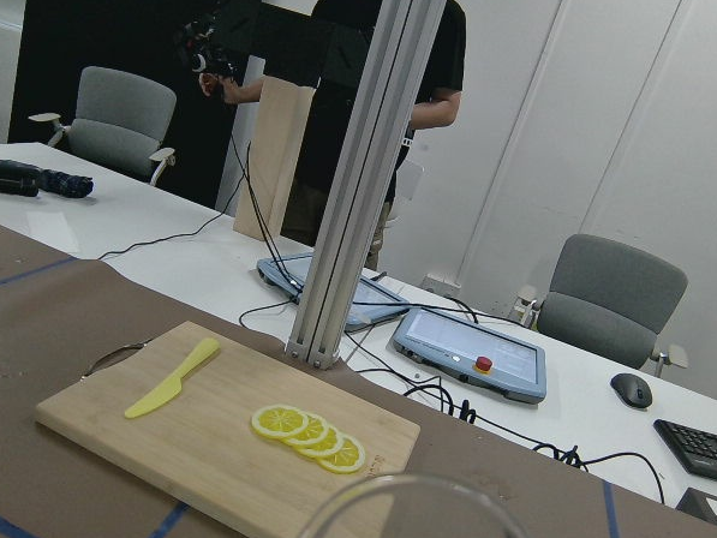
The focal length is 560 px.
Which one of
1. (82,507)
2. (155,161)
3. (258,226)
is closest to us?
(82,507)

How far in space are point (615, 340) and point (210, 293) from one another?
1532 mm

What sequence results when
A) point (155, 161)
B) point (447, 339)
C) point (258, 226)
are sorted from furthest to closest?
point (155, 161)
point (258, 226)
point (447, 339)

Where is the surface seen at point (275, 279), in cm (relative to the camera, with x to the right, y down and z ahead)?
(-17.4, 2.1, 116.2)

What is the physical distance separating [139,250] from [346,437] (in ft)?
2.510

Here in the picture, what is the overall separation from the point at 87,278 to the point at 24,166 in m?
0.671

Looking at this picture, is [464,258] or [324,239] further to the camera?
[464,258]

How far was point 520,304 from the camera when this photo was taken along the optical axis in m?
2.082

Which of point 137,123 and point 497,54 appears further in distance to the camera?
point 137,123

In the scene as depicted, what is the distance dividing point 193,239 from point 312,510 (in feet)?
3.058

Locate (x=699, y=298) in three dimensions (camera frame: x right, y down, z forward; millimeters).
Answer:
(1472, 127, 2397)

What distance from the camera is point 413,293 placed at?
137.4 centimetres

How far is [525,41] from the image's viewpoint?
7.551 feet

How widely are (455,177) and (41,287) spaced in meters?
2.053

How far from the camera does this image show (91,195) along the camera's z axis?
138.7cm

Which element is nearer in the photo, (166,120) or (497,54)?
(497,54)

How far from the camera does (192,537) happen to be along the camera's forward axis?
1.480 feet

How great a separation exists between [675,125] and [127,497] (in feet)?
7.960

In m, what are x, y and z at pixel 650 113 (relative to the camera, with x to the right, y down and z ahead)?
(1.181, -0.630, 2.250)

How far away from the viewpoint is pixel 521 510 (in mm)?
592

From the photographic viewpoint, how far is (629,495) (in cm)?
66.9

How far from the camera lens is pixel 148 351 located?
25.12 inches

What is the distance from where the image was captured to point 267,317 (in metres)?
1.046
